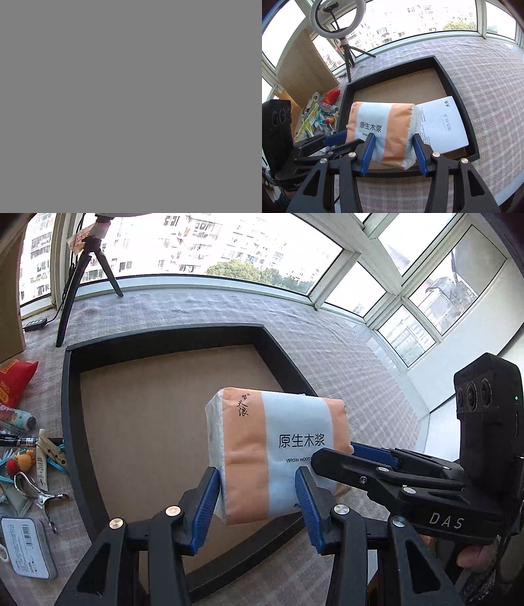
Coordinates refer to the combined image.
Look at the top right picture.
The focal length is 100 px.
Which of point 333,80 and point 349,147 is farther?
point 333,80

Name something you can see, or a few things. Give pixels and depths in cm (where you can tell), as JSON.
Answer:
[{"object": "white flat pack", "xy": [443, 124], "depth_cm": 18.8}, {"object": "brown board", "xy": [303, 65]}, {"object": "tripod", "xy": [347, 63], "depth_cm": 40.1}, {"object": "tray", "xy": [450, 81], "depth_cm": 21.9}]

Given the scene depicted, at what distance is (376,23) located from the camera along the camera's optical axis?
1.227ft

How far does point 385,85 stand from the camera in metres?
0.35

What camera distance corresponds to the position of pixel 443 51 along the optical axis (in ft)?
1.14

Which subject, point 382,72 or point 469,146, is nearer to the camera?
point 469,146

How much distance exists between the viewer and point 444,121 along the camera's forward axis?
19.1 centimetres

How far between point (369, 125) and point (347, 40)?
0.41 meters

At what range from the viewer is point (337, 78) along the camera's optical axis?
54.4 cm

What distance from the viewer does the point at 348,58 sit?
0.39m

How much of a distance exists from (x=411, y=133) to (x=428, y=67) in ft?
0.95

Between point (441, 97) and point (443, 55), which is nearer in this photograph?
point (441, 97)

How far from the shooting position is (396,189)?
0.18 m

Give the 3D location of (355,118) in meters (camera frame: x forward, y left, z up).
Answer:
(0.143, 0.057, -0.014)

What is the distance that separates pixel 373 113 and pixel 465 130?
0.612 ft

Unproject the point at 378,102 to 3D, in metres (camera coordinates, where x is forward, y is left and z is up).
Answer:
(0.326, 0.047, 0.023)

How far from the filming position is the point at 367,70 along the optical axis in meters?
0.45

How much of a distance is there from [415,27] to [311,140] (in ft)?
2.06
